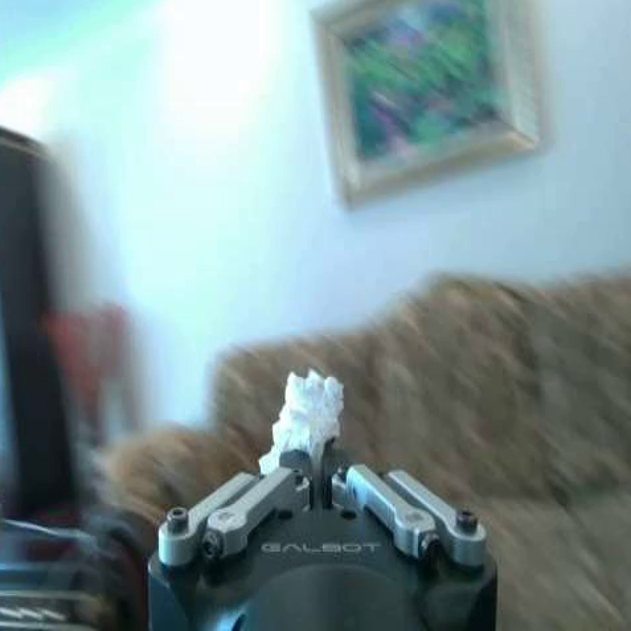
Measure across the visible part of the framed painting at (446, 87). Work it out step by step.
True size ~ 72.2 cm
Edges: (326, 104), (534, 76)
Apparent size = sqrt((534 - 326)**2 + (104 - 76)**2) = 210 px
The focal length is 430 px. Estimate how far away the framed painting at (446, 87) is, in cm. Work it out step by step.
Depth = focal length * true size / apparent size = 430 * 72.2 / 210 = 147.8 cm
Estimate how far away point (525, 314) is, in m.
1.258
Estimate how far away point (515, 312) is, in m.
1.272
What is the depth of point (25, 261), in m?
2.220
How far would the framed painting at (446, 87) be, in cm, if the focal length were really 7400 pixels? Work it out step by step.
Depth = focal length * true size / apparent size = 7400 * 72.2 / 210 = 2544.2 cm
